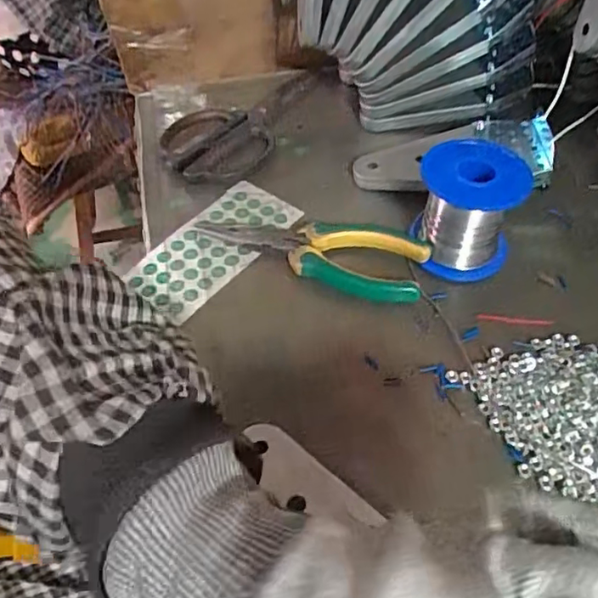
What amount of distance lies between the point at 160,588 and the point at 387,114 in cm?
39.4

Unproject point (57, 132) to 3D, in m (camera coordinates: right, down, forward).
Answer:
(-0.392, -0.269, 0.964)

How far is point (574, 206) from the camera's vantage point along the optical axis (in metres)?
0.426

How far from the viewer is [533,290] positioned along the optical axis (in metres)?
0.377

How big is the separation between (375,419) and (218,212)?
190 mm

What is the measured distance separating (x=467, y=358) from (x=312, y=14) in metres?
0.249

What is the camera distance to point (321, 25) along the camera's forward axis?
0.405 metres

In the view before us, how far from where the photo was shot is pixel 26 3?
89.3cm

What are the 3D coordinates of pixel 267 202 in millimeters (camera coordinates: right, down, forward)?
(-23, -70, 431)

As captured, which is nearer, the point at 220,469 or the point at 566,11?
the point at 220,469

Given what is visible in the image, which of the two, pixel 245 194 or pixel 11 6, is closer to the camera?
pixel 245 194

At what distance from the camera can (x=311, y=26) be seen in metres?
0.407

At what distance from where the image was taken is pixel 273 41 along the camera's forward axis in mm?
521

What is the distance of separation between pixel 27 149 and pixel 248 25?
0.641m

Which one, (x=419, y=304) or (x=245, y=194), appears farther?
(x=245, y=194)

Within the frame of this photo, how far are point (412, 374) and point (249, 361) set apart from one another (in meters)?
0.094

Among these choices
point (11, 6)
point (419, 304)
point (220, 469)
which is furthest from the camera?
point (11, 6)

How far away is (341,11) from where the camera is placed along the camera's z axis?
15.52 inches

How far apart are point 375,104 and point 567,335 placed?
229mm

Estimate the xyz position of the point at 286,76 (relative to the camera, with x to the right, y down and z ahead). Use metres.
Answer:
(-0.011, -0.201, 0.536)

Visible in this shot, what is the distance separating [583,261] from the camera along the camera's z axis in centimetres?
39.5

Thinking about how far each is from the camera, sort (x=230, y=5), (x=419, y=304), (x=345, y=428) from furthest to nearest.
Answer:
(x=230, y=5), (x=419, y=304), (x=345, y=428)

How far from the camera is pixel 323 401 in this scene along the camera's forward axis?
32.6 centimetres
